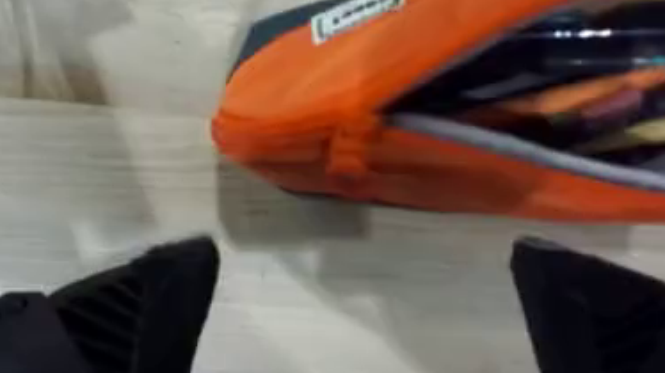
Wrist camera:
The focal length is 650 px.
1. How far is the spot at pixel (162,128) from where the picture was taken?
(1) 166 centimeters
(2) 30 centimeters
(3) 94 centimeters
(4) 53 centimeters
(2) 30 centimeters
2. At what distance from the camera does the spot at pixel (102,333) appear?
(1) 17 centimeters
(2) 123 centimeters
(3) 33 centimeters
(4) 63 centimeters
(1) 17 centimeters
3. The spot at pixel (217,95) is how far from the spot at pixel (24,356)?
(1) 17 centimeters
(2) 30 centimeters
(1) 17 centimeters
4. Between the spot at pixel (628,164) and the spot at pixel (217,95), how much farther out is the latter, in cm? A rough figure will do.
4 centimeters.
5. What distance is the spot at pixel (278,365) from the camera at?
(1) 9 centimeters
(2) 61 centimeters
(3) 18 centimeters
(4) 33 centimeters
(4) 33 centimeters
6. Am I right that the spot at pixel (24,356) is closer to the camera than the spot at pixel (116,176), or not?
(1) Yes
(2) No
(1) Yes
